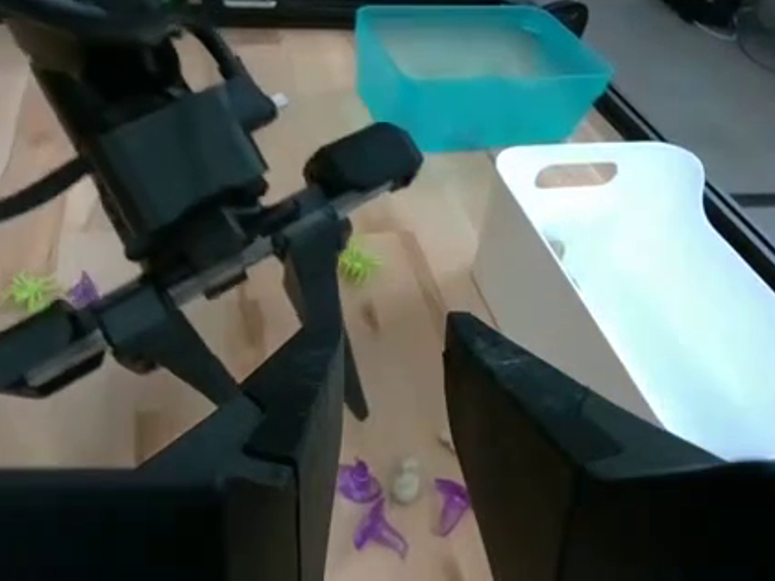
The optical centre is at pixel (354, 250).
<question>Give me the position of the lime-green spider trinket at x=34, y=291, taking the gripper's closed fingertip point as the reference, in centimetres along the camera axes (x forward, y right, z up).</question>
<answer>(21.5, -18.2, -0.6)</answer>
